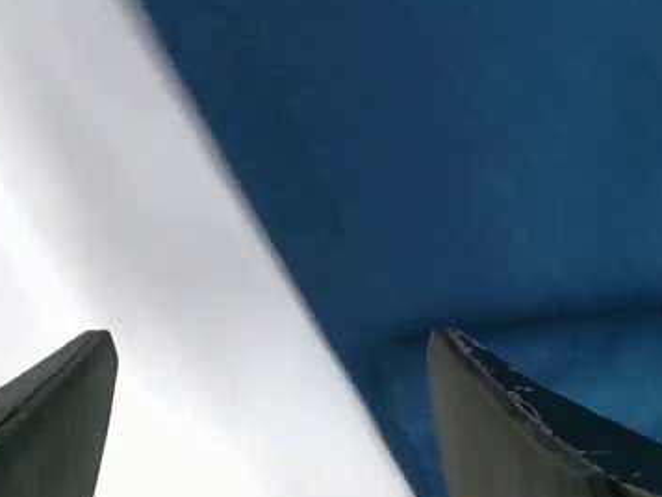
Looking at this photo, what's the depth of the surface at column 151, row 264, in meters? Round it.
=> 0.21 meters.
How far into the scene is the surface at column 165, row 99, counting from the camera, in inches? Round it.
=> 7 inches.
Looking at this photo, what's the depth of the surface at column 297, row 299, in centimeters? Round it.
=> 21 centimeters.
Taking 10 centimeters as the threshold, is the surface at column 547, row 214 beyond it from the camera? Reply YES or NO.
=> YES.
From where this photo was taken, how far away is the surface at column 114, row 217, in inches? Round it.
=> 8 inches.
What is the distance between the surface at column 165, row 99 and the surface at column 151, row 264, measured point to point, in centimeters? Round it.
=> 5 centimeters.
